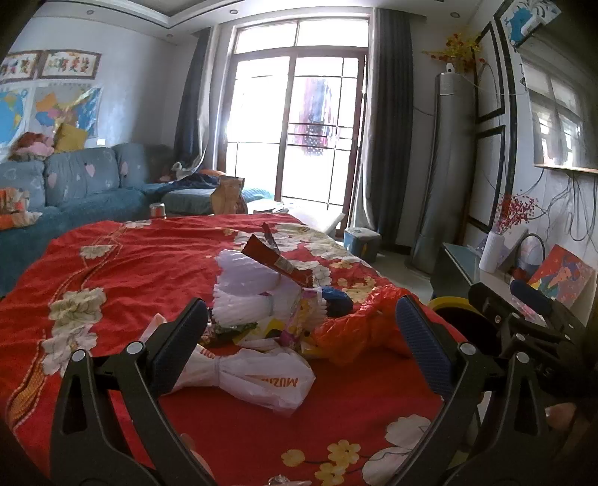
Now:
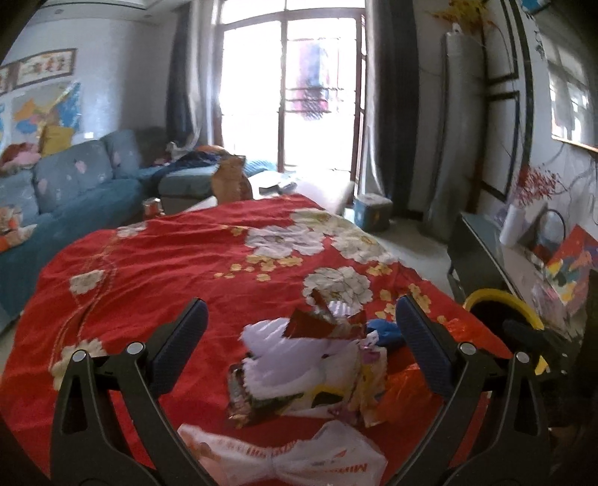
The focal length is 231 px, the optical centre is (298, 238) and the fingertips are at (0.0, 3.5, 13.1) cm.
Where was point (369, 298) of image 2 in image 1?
[328, 282]
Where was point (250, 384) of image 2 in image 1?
[215, 310]
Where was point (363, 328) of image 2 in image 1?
[308, 278]
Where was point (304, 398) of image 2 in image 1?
[257, 332]
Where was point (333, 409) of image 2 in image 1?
[278, 338]
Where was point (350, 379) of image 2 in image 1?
[291, 309]
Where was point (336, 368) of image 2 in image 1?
[282, 300]
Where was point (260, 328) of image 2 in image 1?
[231, 254]
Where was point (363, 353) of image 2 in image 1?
[304, 292]
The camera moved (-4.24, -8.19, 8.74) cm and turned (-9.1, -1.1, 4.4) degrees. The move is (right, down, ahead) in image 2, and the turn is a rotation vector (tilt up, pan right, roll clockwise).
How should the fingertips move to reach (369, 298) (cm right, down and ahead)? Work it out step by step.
In image 1: (328, 282)
Lens distortion: small
With the camera's turn undone = (328, 282) rotated by (9.1, 1.1, -4.4) degrees = (334, 242)
Parallax in y = 242 − 298 = -56 px
Pixels from centre = 242 − 238 = 4 px
Depth = (focal length × move down − pixels from centre × move ahead) ÷ parallax = (231 × (-8.19) − 4 × 8.74) ÷ (-56) = (-1891.89 − 34.96) ÷ (-56) = -1926.85 ÷ (-56) = 34.4 cm
Right of the camera ≈ 11.1 cm
Down from the camera ≈ 9.4 cm
Offset = (right, down, depth) − fingertips = (11.1, 9.4, 34.4) − (0.0, 3.5, 13.1) = (11.1, 5.9, 21.3) cm
Between the fingers? no
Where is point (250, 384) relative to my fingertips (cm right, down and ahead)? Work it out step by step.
In image 1: (215, 310)
Lens distortion: too large to triangulate
Estimated depth ≈ 17.1 cm
Right of the camera ≈ -4.2 cm
Down from the camera ≈ 12.9 cm
Offset = (right, down, depth) − fingertips = (-4.2, 12.9, 17.1) − (0.0, 3.5, 13.1) = (-4.2, 9.4, 4.0) cm
Between the fingers? no
